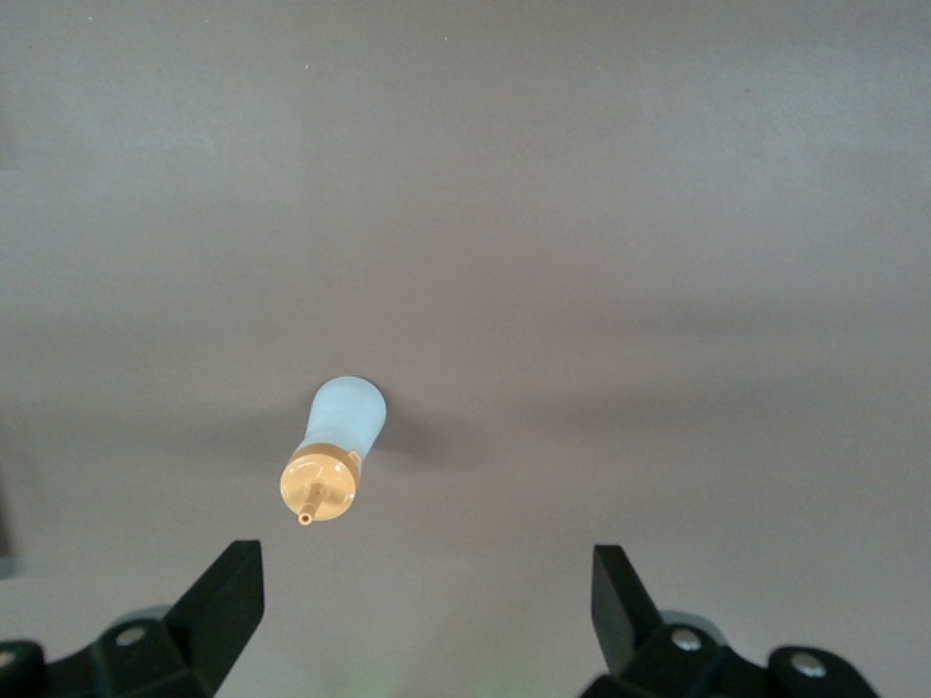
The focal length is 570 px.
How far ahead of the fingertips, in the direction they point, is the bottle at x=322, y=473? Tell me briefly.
8.7 inches along the approach axis.
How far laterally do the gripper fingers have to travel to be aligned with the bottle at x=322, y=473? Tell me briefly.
Approximately 3.5 inches to the left.
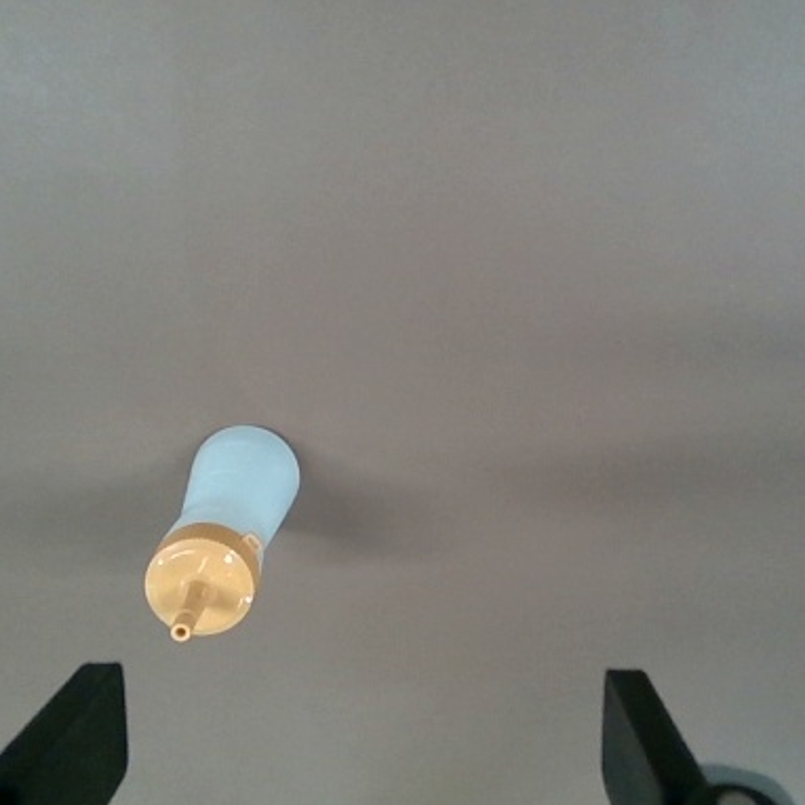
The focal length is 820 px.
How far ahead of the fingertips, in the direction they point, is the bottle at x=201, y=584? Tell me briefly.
8.7 inches along the approach axis.
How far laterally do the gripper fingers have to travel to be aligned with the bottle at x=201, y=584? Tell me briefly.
Approximately 3.7 inches to the left.
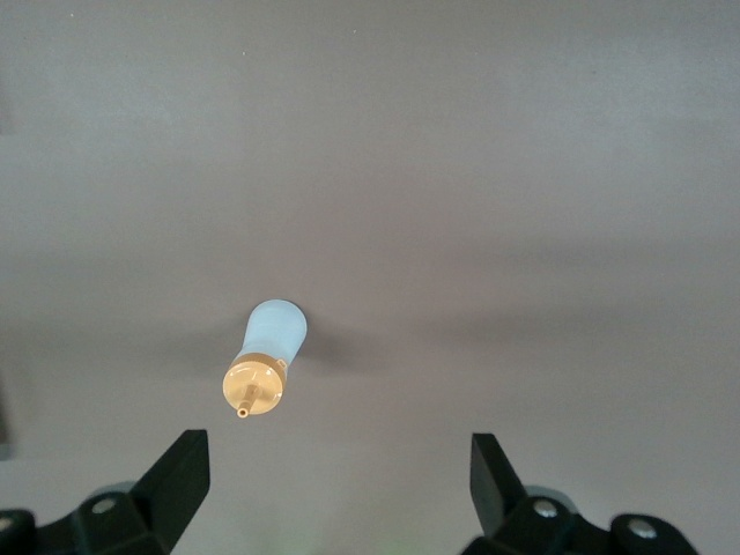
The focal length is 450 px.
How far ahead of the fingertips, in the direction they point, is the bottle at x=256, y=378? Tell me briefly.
8.7 inches along the approach axis.
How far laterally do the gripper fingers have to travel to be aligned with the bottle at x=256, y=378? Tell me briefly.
Approximately 3.5 inches to the left.
